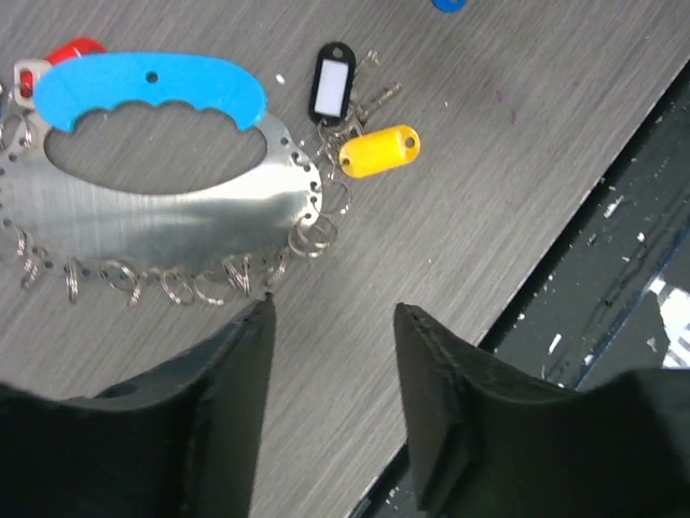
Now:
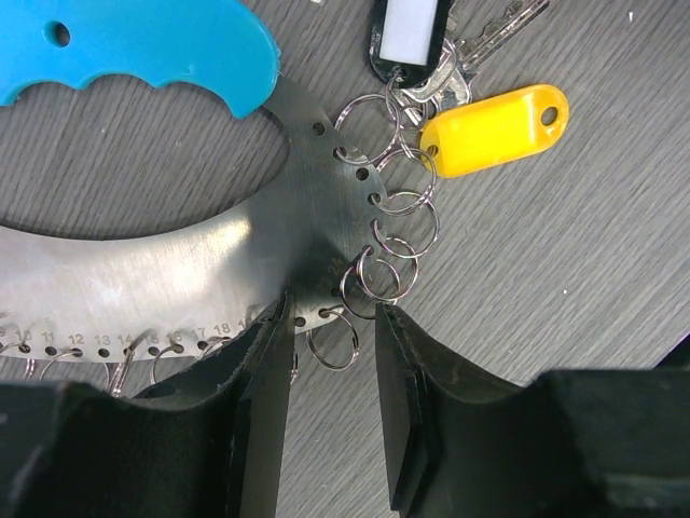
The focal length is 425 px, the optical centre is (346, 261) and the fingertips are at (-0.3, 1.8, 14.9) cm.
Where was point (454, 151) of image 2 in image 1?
[358, 161]
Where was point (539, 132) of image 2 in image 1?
[405, 151]
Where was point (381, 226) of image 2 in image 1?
[316, 201]
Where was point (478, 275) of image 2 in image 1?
[373, 245]
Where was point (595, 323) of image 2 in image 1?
[452, 284]
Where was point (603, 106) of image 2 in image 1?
[438, 147]
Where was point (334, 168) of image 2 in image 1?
[292, 164]
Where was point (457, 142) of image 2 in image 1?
[360, 156]
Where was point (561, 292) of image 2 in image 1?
[427, 261]
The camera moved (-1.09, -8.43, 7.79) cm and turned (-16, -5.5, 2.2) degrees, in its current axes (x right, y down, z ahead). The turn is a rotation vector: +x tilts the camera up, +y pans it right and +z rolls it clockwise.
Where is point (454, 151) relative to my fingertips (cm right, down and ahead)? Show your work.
Match in image 1: (358, 161)
Lens distortion: small
Without the rotation = (358, 161) rotated by (16, 5.5, -2.2) degrees = (396, 20)
Shift in y = 20 - 151 = -131 px
Pixels from centre = 20 - 261 = -241 px
Depth = (focal length × move down - pixels from centre × move ahead) / shift = (425 × (-8.43) - (-241) × 7.79) / (-131) = (-3582.75 - (-1877.39)) / (-131) = -1705.36 / (-131) = 13.0 cm
Right of the camera = (x - centre x) × depth / focal length = (454 - 346) × 13.0 / 425 = 3.3 cm
Down from the camera = (y - centre y) × depth / focal length = (151 - 261) × 13.0 / 425 = -3.4 cm
From the fingertips = (right, down, depth) - fingertips = (3.3, -3.4, 13.0) - (-0.3, 1.8, 14.9) = (3.6, -5.2, -1.9) cm
If I closed now, would that point be between the fingertips? no
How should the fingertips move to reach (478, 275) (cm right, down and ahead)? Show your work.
Match in image 1: (373, 245)
Lens distortion: small
Without the rotation = (373, 245) rotated by (16, 5.5, -2.2) degrees = (414, 119)
Shift in y = 119 - 275 = -156 px
Pixels from centre = 119 - 261 = -142 px
Depth = (focal length × move down - pixels from centre × move ahead) / shift = (425 × (-8.43) - (-142) × 7.79) / (-156) = (-3582.75 - (-1106.18)) / (-156) = -2476.57 / (-156) = 15.9 cm
Right of the camera = (x - centre x) × depth / focal length = (478 - 346) × 15.9 / 425 = 4.9 cm
Down from the camera = (y - centre y) × depth / focal length = (275 - 261) × 15.9 / 425 = 0.5 cm
From the fingertips = (right, down, depth) - fingertips = (4.9, 0.5, 15.9) - (-0.3, 1.8, 14.9) = (5.2, -1.3, 1.0) cm
If I closed now, would that point be between the fingertips? no
